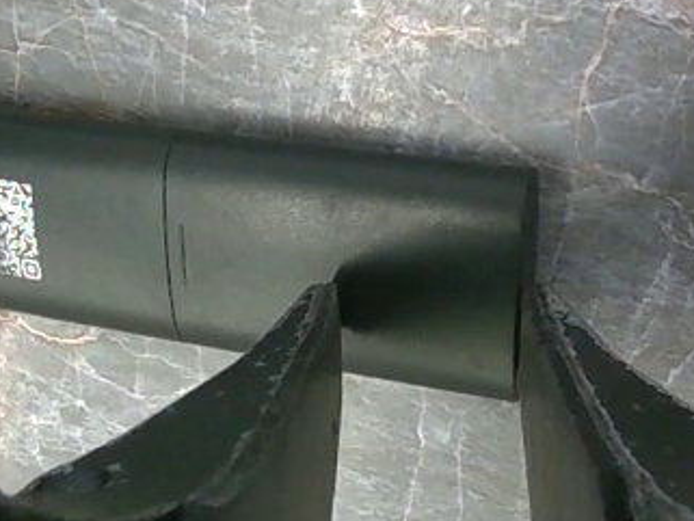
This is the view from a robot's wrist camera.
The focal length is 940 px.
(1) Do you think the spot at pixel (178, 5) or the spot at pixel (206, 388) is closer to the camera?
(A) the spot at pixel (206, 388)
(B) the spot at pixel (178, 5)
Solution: (A)
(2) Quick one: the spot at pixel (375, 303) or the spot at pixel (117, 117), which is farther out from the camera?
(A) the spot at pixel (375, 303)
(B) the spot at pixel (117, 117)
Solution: (B)
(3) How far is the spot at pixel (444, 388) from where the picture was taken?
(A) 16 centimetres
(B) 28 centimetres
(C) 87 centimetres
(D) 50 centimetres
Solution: (A)
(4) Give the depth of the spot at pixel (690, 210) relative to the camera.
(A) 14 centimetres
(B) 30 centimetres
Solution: (A)
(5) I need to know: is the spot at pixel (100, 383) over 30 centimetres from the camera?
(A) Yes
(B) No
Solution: (B)
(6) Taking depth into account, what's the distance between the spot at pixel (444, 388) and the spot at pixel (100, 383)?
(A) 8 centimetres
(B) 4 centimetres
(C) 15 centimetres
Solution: (A)
